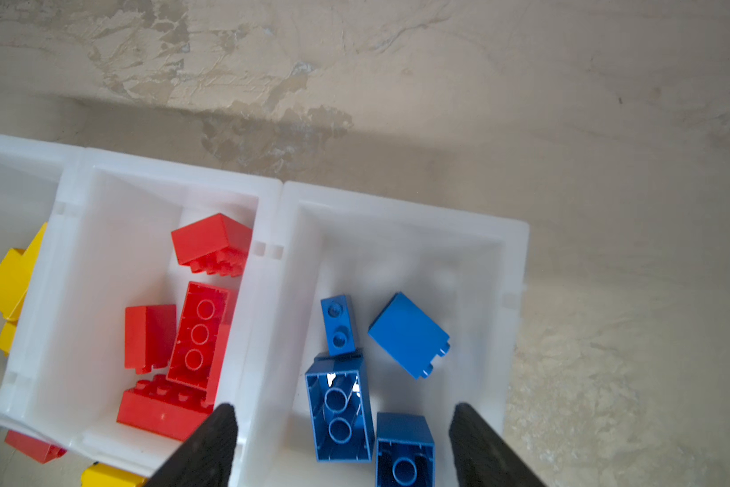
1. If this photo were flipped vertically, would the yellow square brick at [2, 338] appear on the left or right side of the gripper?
left
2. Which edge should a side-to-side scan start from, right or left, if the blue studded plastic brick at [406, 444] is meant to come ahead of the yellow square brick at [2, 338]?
right
